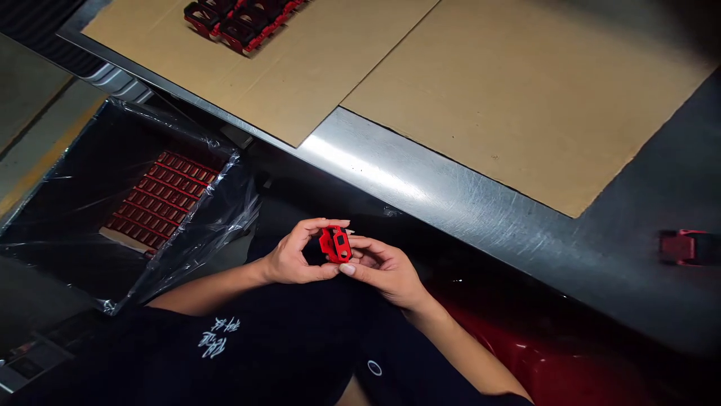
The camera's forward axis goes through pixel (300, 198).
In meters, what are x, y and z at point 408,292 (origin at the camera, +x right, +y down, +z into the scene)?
(0.120, 0.138, 0.198)

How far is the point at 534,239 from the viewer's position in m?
0.266

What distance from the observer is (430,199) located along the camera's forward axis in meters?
0.269

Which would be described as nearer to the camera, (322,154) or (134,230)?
(322,154)

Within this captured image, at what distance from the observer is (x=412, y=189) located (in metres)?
0.270

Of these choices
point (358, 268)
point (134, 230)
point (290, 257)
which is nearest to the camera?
point (358, 268)

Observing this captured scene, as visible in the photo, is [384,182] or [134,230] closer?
[384,182]

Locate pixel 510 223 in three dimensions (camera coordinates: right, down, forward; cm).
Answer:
(31.5, 4.8, 26.8)

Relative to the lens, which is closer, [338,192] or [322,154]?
[322,154]

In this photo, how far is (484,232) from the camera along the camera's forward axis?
0.269 m

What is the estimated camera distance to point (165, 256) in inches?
15.57

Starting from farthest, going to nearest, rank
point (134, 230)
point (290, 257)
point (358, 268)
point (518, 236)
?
point (134, 230)
point (518, 236)
point (290, 257)
point (358, 268)

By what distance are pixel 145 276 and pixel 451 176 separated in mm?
645

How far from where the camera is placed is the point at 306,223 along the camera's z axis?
0.225 meters

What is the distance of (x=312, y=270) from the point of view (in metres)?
0.216

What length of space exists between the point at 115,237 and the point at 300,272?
2.441 feet

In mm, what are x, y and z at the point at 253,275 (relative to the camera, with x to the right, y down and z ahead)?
(-68, 142, 250)

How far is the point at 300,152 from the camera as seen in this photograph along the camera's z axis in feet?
0.909

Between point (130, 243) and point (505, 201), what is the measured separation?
38.16 inches

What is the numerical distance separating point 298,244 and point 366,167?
7.15 inches

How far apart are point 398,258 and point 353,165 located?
178mm

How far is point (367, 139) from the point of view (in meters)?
0.273

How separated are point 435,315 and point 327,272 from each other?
14.0 cm
